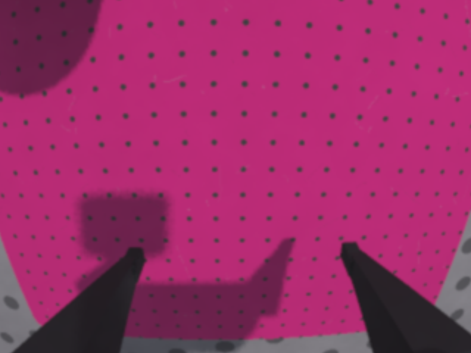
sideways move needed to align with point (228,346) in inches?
left 0.4 inches
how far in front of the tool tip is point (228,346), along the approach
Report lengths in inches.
approx. 2.3 inches
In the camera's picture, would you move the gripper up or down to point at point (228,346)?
down
